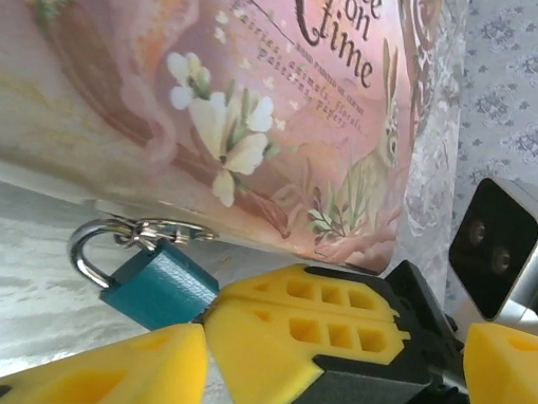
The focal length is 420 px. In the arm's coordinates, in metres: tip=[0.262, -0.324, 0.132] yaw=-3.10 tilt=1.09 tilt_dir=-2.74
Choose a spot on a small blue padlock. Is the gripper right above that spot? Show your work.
Small blue padlock: at (161, 290)
Where the gripper would land: (169, 300)
Error right in the image ≈ -0.003 m
Error up in the image ≈ 0.003 m
Image right, in the arm's axes = (cos(yaw), sin(yaw)) = (cos(-3.10), sin(-3.10)) = (-0.999, -0.042)
Image up, in the arm's axes = (-sin(yaw), cos(yaw)) = (0.042, -0.999)
Move = error right × image right + error up × image up = -0.003 × (-0.999, -0.042) + 0.003 × (0.042, -0.999) = (0.003, -0.003) m
Goal = tip + move = (0.262, -0.324) + (0.003, -0.003) = (0.265, -0.327) m
Distance to move = √(0.003² + (-0.003)²) = 0.004 m
Lined up (within 0.02 m)? 0.004 < 0.02, so yes
